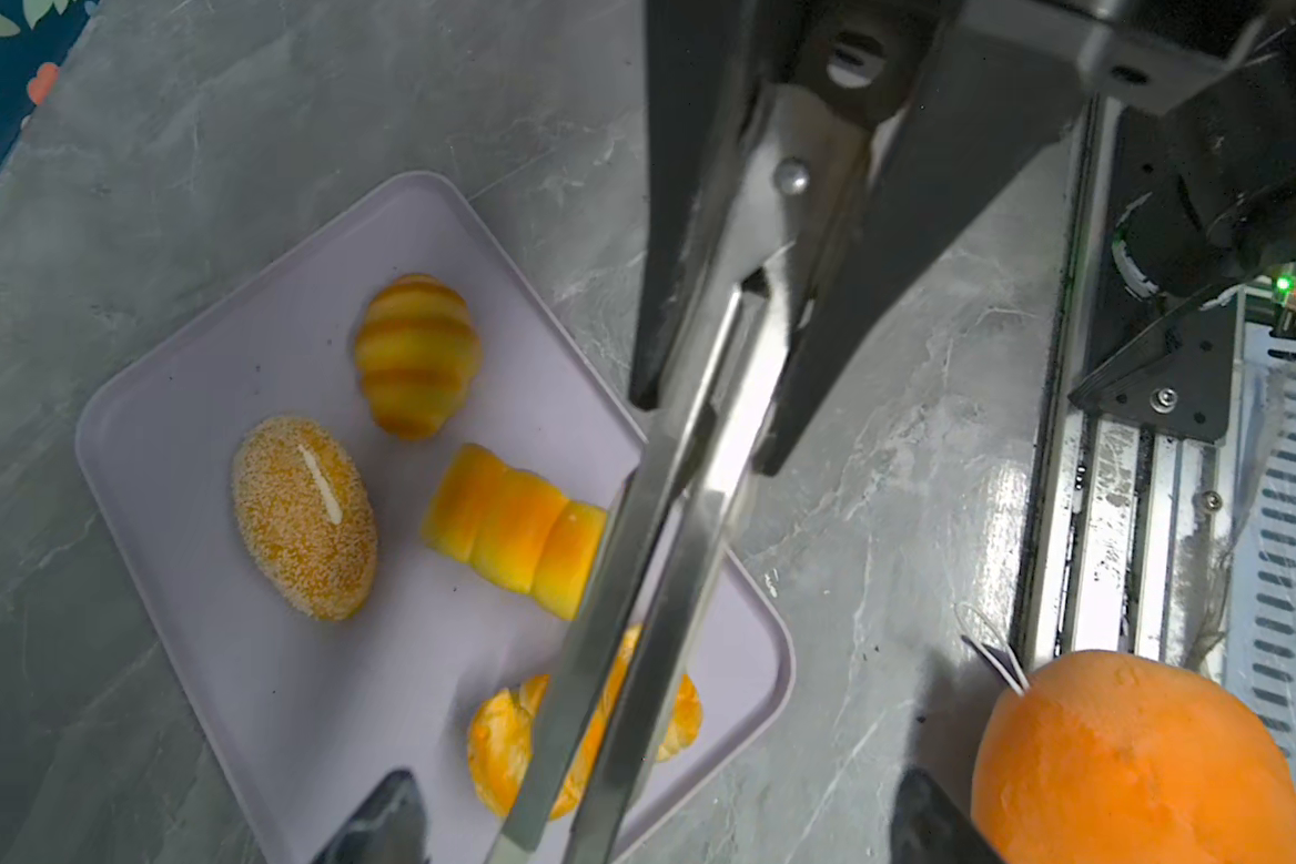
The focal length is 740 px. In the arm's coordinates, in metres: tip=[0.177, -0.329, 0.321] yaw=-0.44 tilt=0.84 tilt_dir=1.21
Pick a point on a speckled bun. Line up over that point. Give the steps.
Speckled bun: at (300, 499)
Going straight down, the gripper lands at: (709, 728)
Offset right in the picture ≈ -0.203 m
Offset up in the picture ≈ 0.105 m
Picture right, in the arm's axes = (cos(yaw), sin(yaw)) = (cos(-0.44), sin(-0.44)) = (0.905, -0.426)
Picture up, in the arm's axes = (-sin(yaw), cos(yaw)) = (0.426, 0.905)
Move = offset right * picture right + offset up * picture up = -0.203 * (0.905, -0.426) + 0.105 * (0.426, 0.905) = (-0.139, 0.182) m
Goal = tip + move = (0.177, -0.329) + (-0.139, 0.182) = (0.038, -0.147) m
Length of the move = sqrt((-0.139)^2 + 0.182^2) = 0.229 m
Lined up before the move (within 0.02 m)? 0.229 >= 0.02, so no
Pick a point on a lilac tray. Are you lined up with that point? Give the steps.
Lilac tray: at (322, 702)
Going straight down, the gripper lands at: (709, 728)
Offset right in the picture ≈ -0.205 m
Offset up in the picture ≈ 0.014 m
Picture right, in the arm's axes = (cos(yaw), sin(yaw)) = (cos(-0.44), sin(-0.44)) = (0.905, -0.426)
Picture up, in the arm's axes = (-sin(yaw), cos(yaw)) = (0.426, 0.905)
Move = offset right * picture right + offset up * picture up = -0.205 * (0.905, -0.426) + 0.014 * (0.426, 0.905) = (-0.180, 0.100) m
Goal = tip + move = (0.177, -0.329) + (-0.180, 0.100) = (-0.003, -0.229) m
Length of the move = sqrt((-0.180)^2 + 0.100^2) = 0.206 m
Lined up (within 0.02 m)? 0.206 >= 0.02, so no
